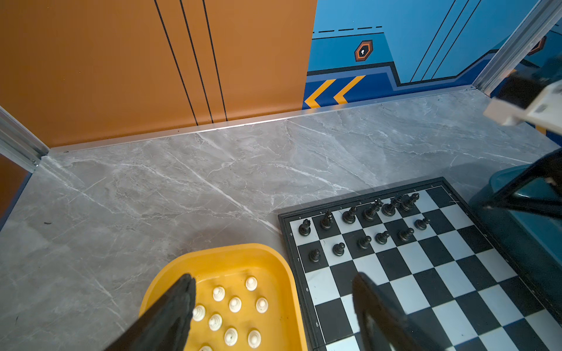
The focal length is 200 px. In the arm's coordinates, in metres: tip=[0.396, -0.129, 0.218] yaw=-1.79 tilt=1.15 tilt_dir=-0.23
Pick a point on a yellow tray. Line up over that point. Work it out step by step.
Yellow tray: pixel (221, 266)
Going straight down, the gripper lands at: (267, 321)
Gap right in the image ≈ -0.063 m
Gap up in the image ≈ 0.055 m
Image right, in the arm's axes = (cos(yaw), sin(yaw)) = (cos(-1.79), sin(-1.79)) = (-0.217, -0.976)
Image up, in the arm's axes = (-sin(yaw), cos(yaw)) = (0.976, -0.217)
Move = gap right * image right + gap up * image up = -0.063 * (-0.217, -0.976) + 0.055 * (0.976, -0.217) = (0.067, 0.050) m
New position = tip + move = (0.396, -0.129) + (0.067, 0.050) = (0.463, -0.079) m
Length of the move = sqrt(0.067^2 + 0.050^2) = 0.084 m
Lined up already (within 0.02 m)? 0.084 >= 0.02, so no
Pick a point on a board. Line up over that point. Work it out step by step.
Board: pixel (443, 274)
Going straight down, the gripper lands at: (267, 321)
Gap right in the image ≈ 0.240 m
Gap up in the image ≈ 0.046 m
Image right, in the arm's axes = (cos(yaw), sin(yaw)) = (cos(-1.79), sin(-1.79)) = (-0.217, -0.976)
Image up, in the arm's axes = (-sin(yaw), cos(yaw)) = (0.976, -0.217)
Move = gap right * image right + gap up * image up = 0.240 * (-0.217, -0.976) + 0.046 * (0.976, -0.217) = (-0.007, -0.244) m
New position = tip + move = (0.396, -0.129) + (-0.007, -0.244) = (0.389, -0.373) m
Length of the move = sqrt((-0.007)^2 + (-0.244)^2) = 0.244 m
Lined up already (within 0.02 m)? 0.244 >= 0.02, so no
